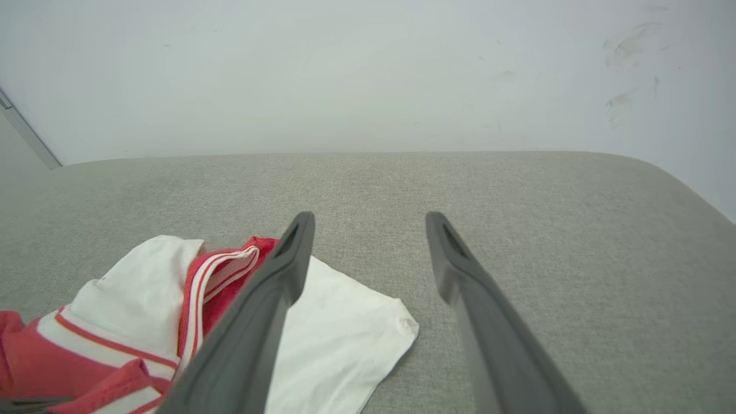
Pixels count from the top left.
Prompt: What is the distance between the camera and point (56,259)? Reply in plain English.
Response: Point (56,259) sits 11.3 in from the camera.

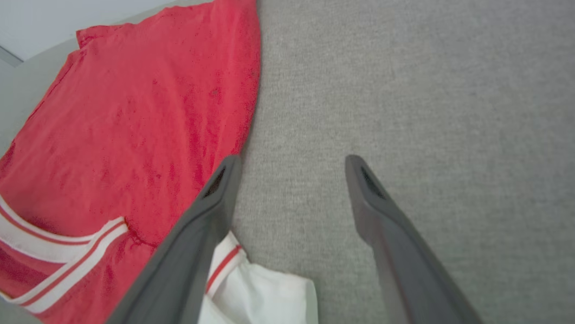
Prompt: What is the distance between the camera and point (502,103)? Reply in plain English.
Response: Point (502,103) sits 6.1 in from the camera.

